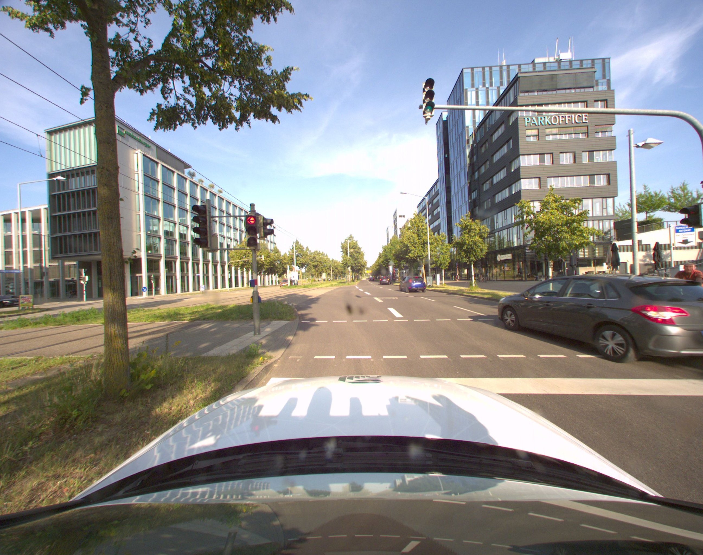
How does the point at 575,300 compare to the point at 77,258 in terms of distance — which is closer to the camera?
the point at 575,300

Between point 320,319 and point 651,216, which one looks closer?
point 320,319

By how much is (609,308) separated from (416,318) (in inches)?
207

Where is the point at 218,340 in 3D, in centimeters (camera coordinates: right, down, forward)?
(-336, 156, 642)

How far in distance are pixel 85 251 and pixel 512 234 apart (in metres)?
69.4

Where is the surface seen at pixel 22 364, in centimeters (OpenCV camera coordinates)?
(-609, 159, 480)

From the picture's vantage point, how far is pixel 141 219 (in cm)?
4472

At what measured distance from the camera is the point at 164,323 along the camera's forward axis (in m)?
9.14

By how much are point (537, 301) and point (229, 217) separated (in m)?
7.94

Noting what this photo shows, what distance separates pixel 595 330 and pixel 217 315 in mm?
11123

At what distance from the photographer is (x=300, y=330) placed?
24.7ft

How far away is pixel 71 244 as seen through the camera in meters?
42.9

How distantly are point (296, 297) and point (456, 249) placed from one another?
13.7 meters

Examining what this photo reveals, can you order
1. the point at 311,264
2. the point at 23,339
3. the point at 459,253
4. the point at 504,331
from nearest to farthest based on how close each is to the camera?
the point at 504,331 → the point at 23,339 → the point at 459,253 → the point at 311,264

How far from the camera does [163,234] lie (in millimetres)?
49263

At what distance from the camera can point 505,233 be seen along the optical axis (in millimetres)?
41243

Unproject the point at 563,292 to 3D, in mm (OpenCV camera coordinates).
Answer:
(4466, 361, 5679)

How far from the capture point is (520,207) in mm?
13623

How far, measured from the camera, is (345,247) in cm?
5806

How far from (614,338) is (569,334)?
91 centimetres

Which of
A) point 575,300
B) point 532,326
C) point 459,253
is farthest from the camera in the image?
point 459,253

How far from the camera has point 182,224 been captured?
55.0m

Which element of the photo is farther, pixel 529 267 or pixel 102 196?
pixel 529 267
